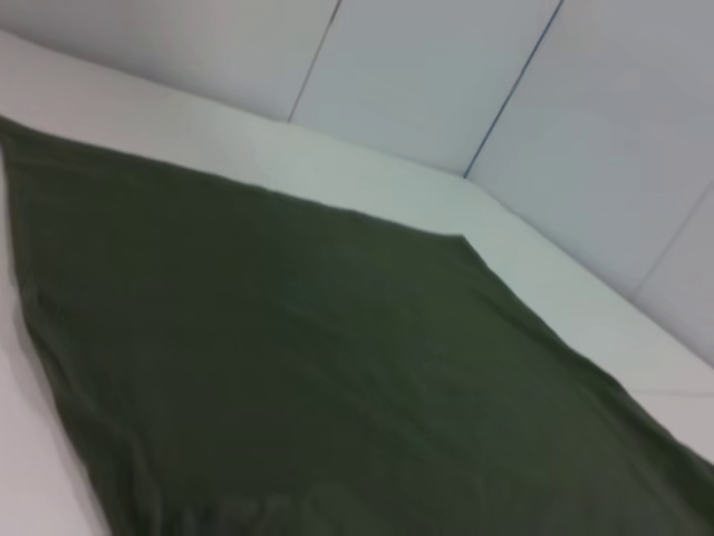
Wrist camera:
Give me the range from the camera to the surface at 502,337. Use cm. Approximately 62.7cm.
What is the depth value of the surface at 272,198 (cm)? Its depth is about 67.5cm.
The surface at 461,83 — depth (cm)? I'd say 111.8cm.
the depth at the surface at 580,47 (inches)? About 43.2in from the camera.
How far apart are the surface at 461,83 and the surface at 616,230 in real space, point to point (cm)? Estimated: 34.2cm.
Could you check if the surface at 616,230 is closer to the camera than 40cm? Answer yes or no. No.
